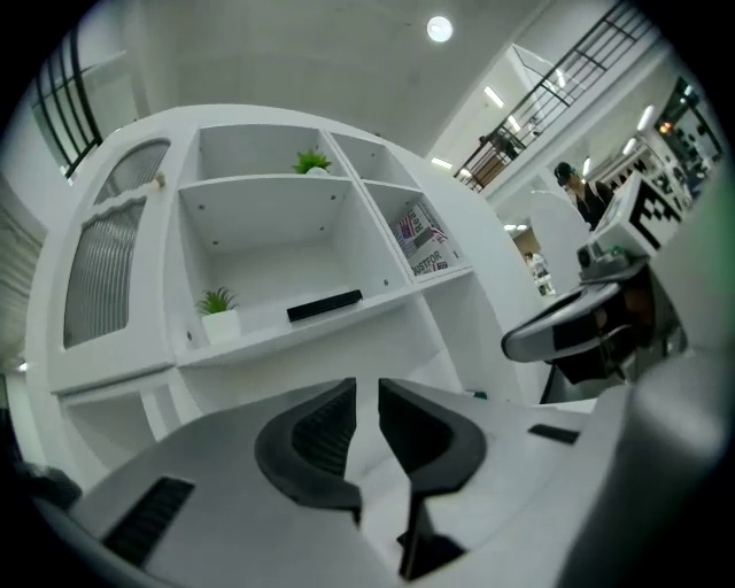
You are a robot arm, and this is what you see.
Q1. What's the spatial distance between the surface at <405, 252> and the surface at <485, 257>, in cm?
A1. 67.8

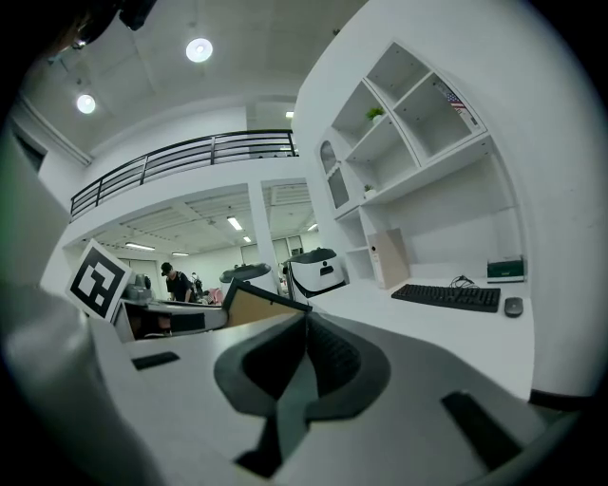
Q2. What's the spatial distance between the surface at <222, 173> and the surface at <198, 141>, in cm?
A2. 121.6

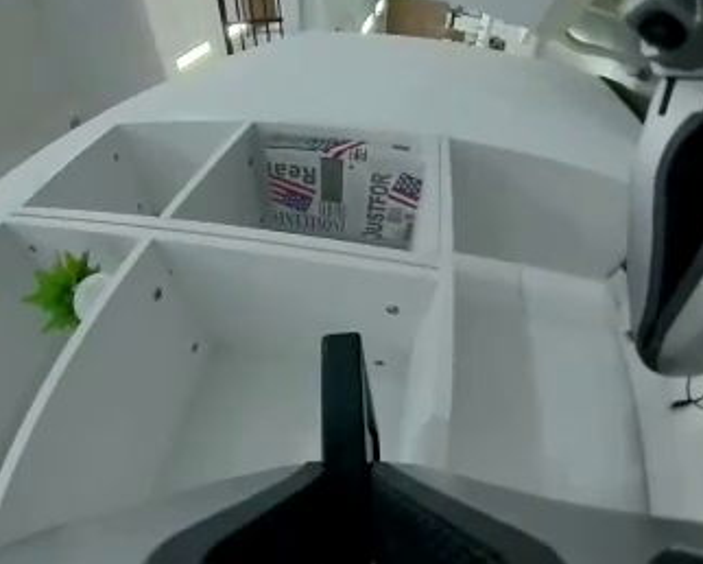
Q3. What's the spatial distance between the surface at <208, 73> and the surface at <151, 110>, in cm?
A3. 43.6

